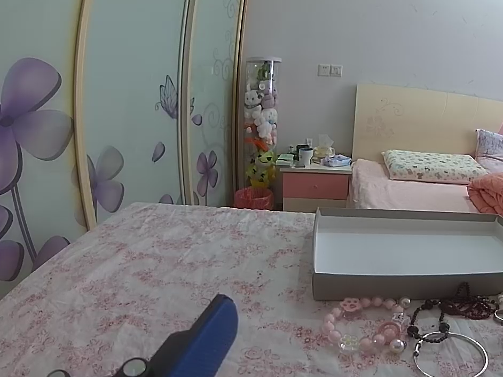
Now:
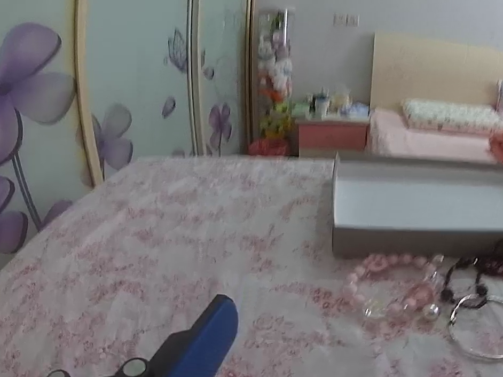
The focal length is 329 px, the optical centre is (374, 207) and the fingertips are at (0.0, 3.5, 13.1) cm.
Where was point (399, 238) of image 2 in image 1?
[372, 282]
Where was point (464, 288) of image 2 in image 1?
[429, 326]
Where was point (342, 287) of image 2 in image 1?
[321, 326]
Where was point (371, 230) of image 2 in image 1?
[348, 275]
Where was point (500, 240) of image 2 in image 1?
[462, 283]
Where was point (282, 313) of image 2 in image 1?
[269, 346]
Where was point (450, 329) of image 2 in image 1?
[414, 360]
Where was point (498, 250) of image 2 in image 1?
[461, 292]
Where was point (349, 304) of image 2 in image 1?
[327, 339]
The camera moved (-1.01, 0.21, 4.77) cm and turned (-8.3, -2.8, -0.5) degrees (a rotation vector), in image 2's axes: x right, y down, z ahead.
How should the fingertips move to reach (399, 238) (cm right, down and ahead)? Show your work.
Same point in image 1: (372, 282)
Lens distortion: too large to triangulate
Estimated depth ~ 30.3 cm
Right of the camera = (x - centre x) * depth / focal length = (399 - 374) * 30.3 / 329 = 2.3 cm
Down from the camera = (y - centre y) * depth / focal length = (238 - 207) * 30.3 / 329 = 2.9 cm
Offset = (right, down, depth) - fingertips = (2.3, 2.9, 30.3) - (0.0, 3.5, 13.1) = (2.3, -0.6, 17.2) cm
Between the fingers? no
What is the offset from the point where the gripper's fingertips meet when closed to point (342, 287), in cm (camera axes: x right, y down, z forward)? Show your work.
Same point in image 1: (321, 326)
Lens distortion: too large to triangulate
Estimated depth ~ 27.4 cm
Right of the camera ~ -2.8 cm
Down from the camera ~ 6.9 cm
Offset = (right, down, depth) - fingertips = (-2.8, 6.9, 27.4) - (0.0, 3.5, 13.1) = (-2.8, 3.4, 14.3) cm
Between the fingers? no
